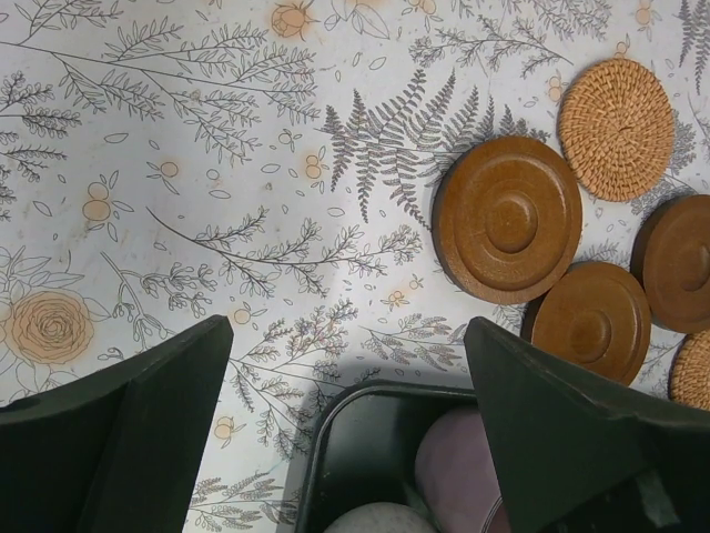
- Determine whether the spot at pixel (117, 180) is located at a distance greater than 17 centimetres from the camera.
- yes
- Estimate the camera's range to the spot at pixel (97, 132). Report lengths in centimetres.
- The camera is 21.8 centimetres from the spot at pixel (97, 132).
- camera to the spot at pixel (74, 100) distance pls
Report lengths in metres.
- Roughly 0.213 metres.
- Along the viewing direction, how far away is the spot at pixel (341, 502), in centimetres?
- Roughly 27.3 centimetres.
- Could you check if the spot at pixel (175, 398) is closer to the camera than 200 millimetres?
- yes
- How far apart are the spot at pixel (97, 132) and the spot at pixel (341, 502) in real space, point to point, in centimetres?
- About 25.6 centimetres.
